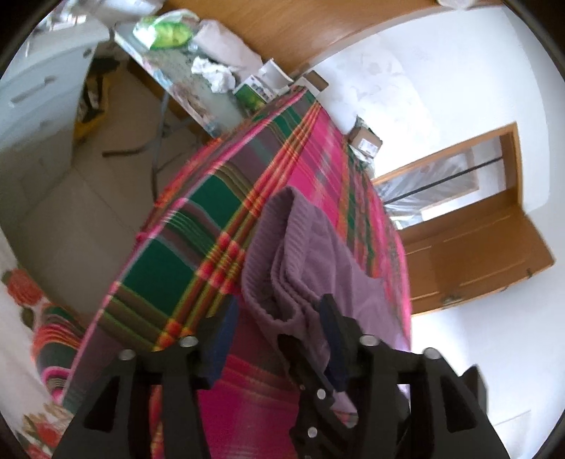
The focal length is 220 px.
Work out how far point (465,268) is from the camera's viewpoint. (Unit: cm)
127.4
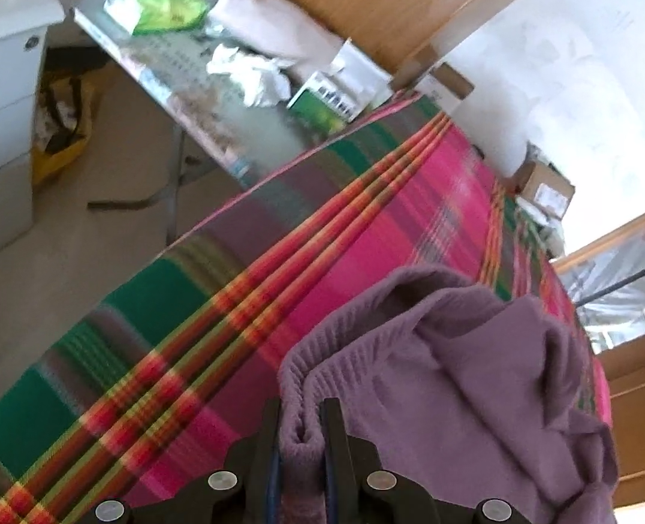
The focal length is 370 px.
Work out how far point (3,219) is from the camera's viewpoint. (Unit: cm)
57.6
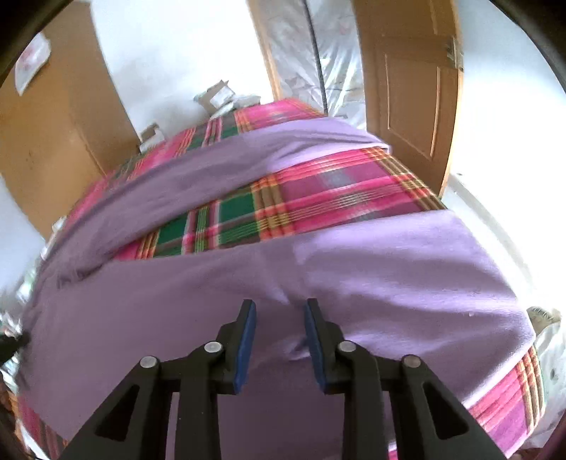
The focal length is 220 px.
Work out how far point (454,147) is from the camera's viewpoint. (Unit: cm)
79.0
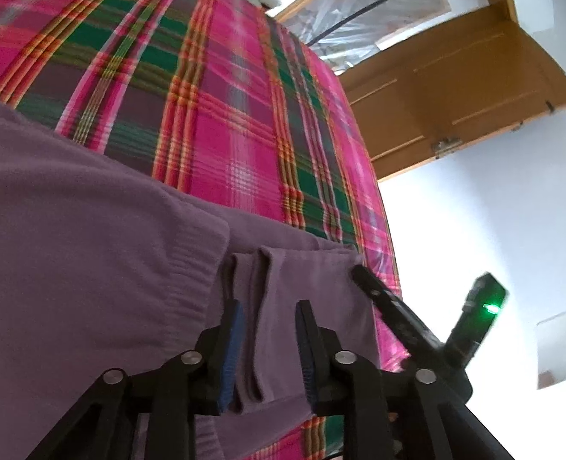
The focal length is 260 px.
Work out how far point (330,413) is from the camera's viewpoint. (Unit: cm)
6.5
